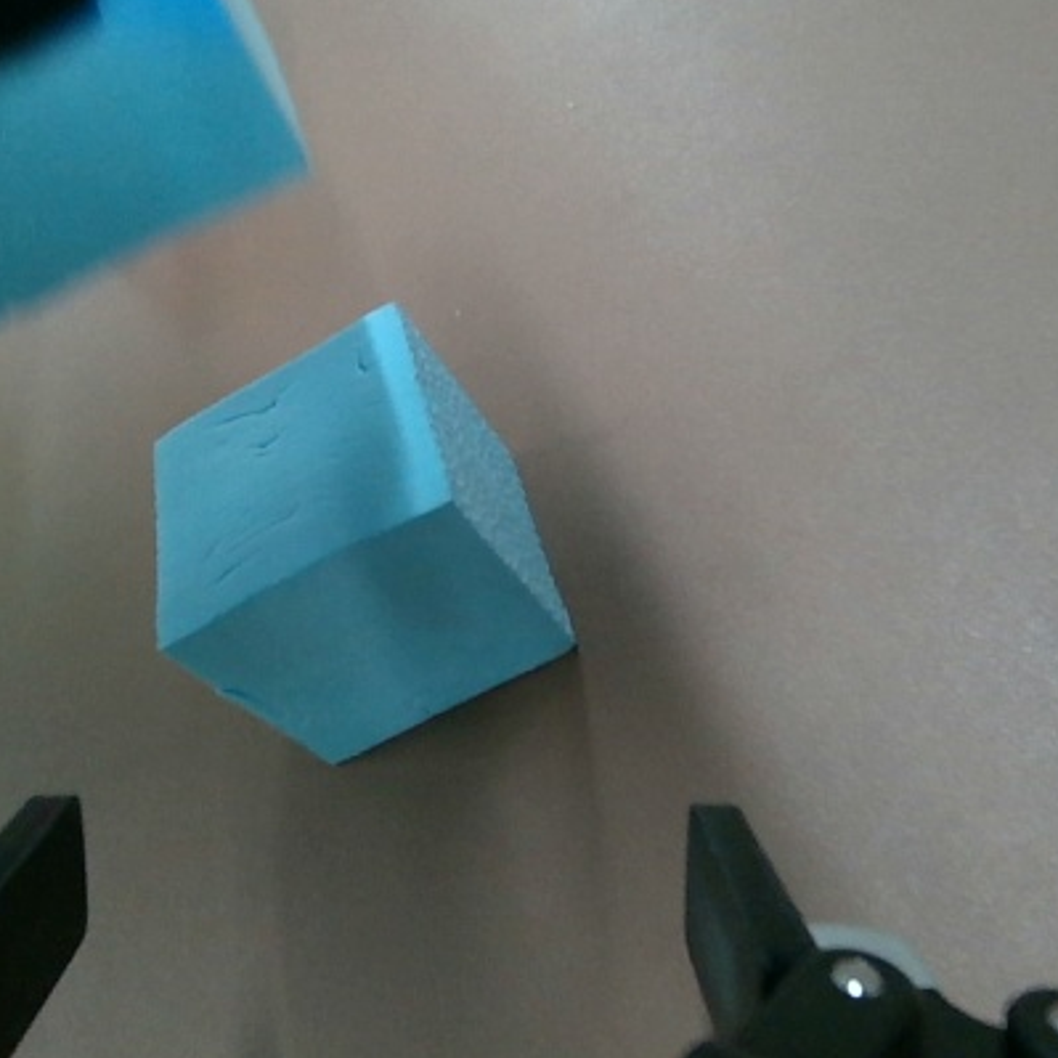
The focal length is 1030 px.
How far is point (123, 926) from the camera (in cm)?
23.1
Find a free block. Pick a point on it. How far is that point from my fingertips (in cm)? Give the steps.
Where the fingertips would meet: pixel (395, 825), depth: about 16.4 cm
Free block: pixel (353, 574), depth: about 18.7 cm
Ahead = object depth - fingertip depth = 18.7 - 16.4 = 2.3 cm
Right of the fingertips: about -0.9 cm
Down from the fingertips: about -3.8 cm
Total distance = sqrt(ahead^2 + right^2 + down^2) = sqrt(2.3^2 + (-0.9)^2 + (-3.8)^2) = 4.5 cm
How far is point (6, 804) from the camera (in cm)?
27.0
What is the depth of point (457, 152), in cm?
35.4
